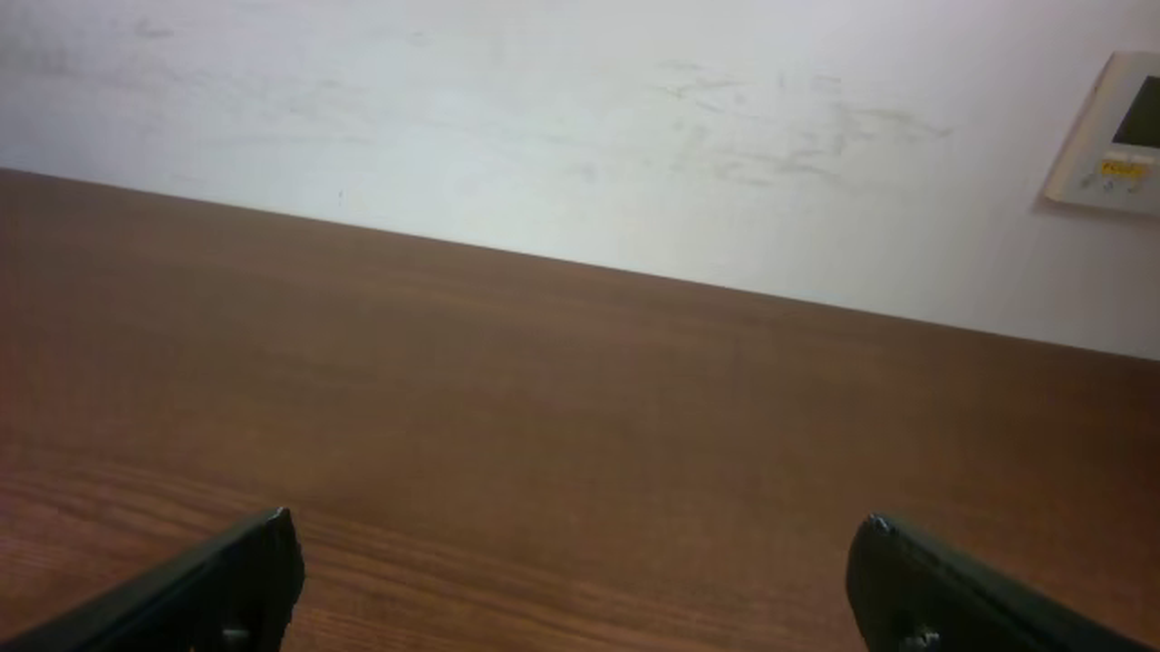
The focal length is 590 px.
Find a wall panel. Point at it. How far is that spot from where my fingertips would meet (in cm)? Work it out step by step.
Where the fingertips would meet: pixel (573, 539), depth ≈ 9.5 cm
Wall panel: pixel (1108, 134), depth ≈ 49.7 cm
Forward = object depth − fingertip depth = 49.7 − 9.5 = 40.2 cm
Right of the fingertips ≈ 45.5 cm
Down from the fingertips ≈ -19.6 cm
Straight-line distance = √(forward² + right² + down²) = √(40.2² + 45.5² + (-19.6)²) = 63.8 cm
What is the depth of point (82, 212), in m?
0.61
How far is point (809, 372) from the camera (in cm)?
48.9
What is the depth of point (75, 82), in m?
0.62
